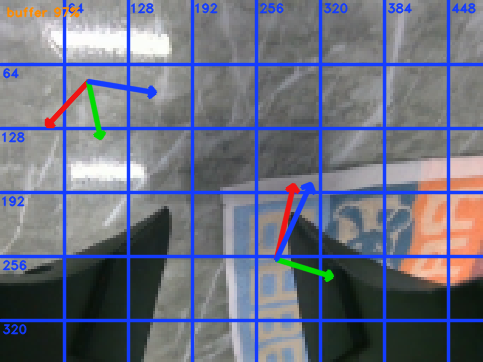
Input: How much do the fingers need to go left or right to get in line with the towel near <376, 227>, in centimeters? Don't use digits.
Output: ten centimetres right
